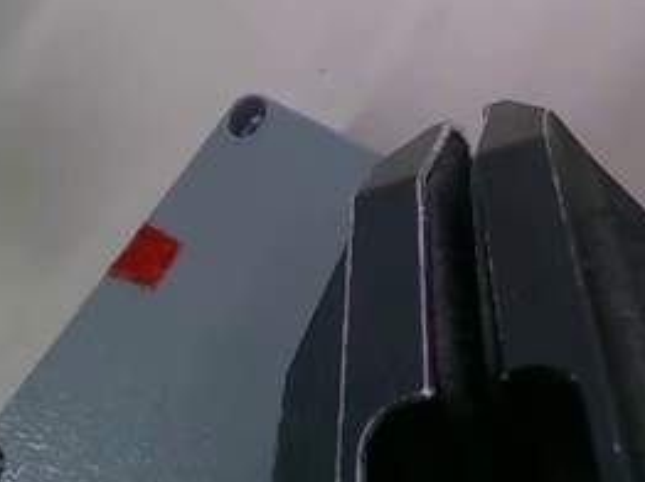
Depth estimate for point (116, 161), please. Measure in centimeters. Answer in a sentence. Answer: The distance from the camera to point (116, 161) is 20.9 centimeters.
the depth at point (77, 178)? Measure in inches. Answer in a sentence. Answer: The distance between the lens and point (77, 178) is 8.3 inches.
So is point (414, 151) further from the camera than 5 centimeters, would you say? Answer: yes
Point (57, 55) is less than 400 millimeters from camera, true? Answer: yes
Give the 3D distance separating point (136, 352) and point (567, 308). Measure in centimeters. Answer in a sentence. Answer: The 3D distance between point (136, 352) and point (567, 308) comes to 8.5 centimeters.
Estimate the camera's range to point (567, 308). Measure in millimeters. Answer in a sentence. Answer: In camera coordinates, point (567, 308) has a depth of 65 millimeters.
